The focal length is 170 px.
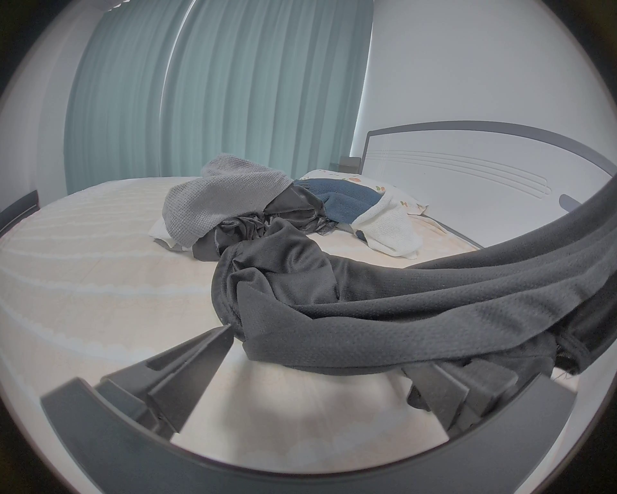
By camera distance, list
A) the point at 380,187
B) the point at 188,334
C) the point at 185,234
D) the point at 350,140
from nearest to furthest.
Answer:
the point at 188,334 → the point at 185,234 → the point at 380,187 → the point at 350,140

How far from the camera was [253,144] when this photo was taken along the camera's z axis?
1.19 metres

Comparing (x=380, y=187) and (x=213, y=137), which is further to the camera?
(x=213, y=137)

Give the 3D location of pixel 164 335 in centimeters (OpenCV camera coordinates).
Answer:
(-11.7, 7.3, 9.9)

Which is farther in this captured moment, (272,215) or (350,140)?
(350,140)

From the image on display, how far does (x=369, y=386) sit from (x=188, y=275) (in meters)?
0.21

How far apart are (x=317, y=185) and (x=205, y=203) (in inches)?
9.17

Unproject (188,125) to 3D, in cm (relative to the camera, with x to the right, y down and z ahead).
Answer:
(-96.8, -97.9, 97.9)

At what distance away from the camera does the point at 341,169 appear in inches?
52.38

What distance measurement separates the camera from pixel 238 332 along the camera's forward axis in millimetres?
112

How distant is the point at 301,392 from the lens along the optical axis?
0.292 ft

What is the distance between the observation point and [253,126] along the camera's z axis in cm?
112.1

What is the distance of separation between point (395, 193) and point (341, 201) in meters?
0.46

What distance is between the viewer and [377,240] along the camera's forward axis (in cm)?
29.6

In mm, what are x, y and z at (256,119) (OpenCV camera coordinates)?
(-407, -1009, 1099)

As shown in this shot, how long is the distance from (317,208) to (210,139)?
4.489 ft

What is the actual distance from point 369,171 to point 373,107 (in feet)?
1.78

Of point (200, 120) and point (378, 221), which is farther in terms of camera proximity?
point (200, 120)

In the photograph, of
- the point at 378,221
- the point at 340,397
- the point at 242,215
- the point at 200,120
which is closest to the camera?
the point at 340,397

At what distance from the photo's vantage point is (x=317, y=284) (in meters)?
0.15

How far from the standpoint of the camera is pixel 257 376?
94mm

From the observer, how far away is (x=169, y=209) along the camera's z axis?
16.6 cm

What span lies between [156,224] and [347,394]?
311 mm
